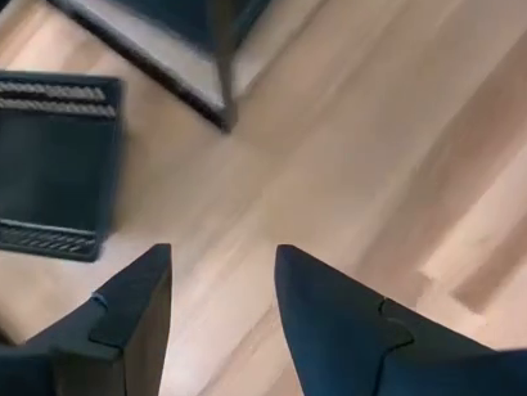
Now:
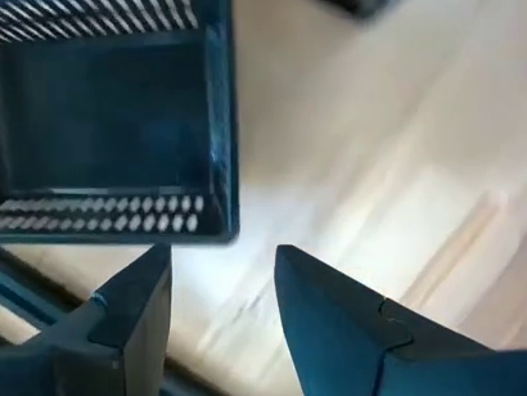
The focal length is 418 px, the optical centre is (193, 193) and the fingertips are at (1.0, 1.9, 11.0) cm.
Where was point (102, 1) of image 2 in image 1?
[50, 90]
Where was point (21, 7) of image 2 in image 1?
out of view
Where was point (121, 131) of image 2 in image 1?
[46, 182]
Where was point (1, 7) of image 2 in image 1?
out of view
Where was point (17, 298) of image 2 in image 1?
out of view
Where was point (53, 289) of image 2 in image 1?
out of view
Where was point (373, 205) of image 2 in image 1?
[228, 259]
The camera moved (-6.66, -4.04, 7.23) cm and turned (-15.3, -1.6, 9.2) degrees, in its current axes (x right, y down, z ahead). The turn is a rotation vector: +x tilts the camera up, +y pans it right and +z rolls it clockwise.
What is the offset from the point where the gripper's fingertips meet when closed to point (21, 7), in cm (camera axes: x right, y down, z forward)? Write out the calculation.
Match in image 1: out of view, so can't triangulate
Estimated depth ≈ 18.6 cm
Right of the camera = (x - centre x) × depth / focal length = (21 - 193) × 18.6 / 418 = -7.7 cm
Down from the camera = (y - centre y) × depth / focal length = (7 - 193) × 18.6 / 418 = -8.3 cm
Offset = (right, down, depth) - fingertips = (-7.7, -8.3, 18.6) - (1.0, 1.9, 11.0) = (-8.7, -10.2, 7.6) cm
Between the fingers? no
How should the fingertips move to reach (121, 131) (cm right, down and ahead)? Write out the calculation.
Match in image 1: (46, 182)
Lens distortion: small
Without the rotation = (46, 182) rotated by (15.3, 1.6, -9.2) degrees = (45, 92)
Shift in x = 45 - 121 = -76 px
Pixels from centre = 45 - 193 = -148 px
Depth = (focal length × move right - pixels from centre × move ahead) / shift = (418 × (-6.66) - (-148) × 7.23) / (-76) = (-2783.88 - (-1070.04)) / (-76) = -1713.84 / (-76) = 22.6 cm
Right of the camera = (x - centre x) × depth / focal length = (121 - 193) × 22.6 / 418 = -3.9 cm
Down from the camera = (y - centre y) × depth / focal length = (131 - 193) × 22.6 / 418 = -3.4 cm
Offset = (right, down, depth) - fingertips = (-3.9, -3.4, 22.6) - (1.0, 1.9, 11.0) = (-4.9, -5.3, 11.6) cm
Between the fingers? no
